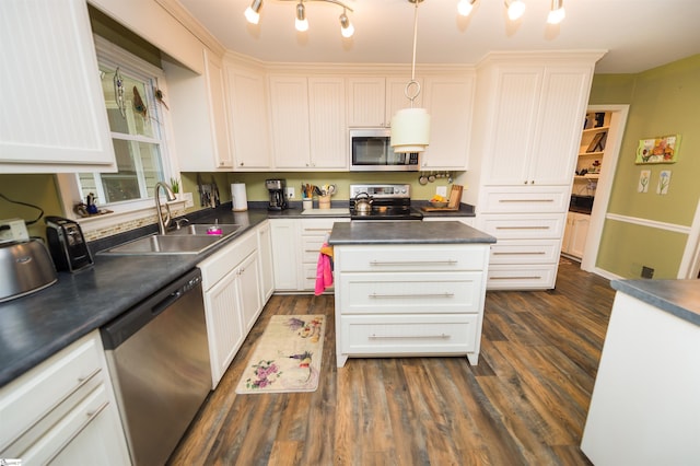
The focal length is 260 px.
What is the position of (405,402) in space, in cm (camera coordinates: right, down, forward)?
(34, 104, 157)

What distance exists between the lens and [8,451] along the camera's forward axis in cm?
62

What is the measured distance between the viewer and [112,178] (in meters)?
1.71

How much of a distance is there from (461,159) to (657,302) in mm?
2415

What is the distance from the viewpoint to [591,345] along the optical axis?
2078 millimetres

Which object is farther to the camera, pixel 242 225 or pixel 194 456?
pixel 242 225

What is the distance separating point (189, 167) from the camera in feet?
7.54

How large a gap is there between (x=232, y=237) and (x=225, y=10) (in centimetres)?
161

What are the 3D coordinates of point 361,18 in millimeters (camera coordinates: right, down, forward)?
(87, -1621, 1924)

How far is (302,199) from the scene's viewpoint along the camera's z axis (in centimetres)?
326

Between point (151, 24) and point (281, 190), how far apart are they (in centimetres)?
178

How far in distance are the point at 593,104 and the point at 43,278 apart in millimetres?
5047

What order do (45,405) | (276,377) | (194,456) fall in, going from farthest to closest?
(276,377) > (194,456) > (45,405)

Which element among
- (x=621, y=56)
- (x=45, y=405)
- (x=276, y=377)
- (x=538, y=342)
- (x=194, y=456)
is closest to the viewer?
(x=45, y=405)

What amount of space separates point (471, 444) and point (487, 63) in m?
3.20

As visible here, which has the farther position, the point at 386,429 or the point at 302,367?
the point at 302,367

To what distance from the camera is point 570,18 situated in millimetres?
1935

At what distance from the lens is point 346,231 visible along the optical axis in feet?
6.06

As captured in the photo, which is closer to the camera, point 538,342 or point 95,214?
point 95,214

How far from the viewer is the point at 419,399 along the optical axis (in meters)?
1.58

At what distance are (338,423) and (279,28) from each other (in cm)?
285

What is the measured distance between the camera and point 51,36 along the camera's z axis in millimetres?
968

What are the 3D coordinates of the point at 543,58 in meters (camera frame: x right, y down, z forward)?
(1.90, -1.71, 2.51)
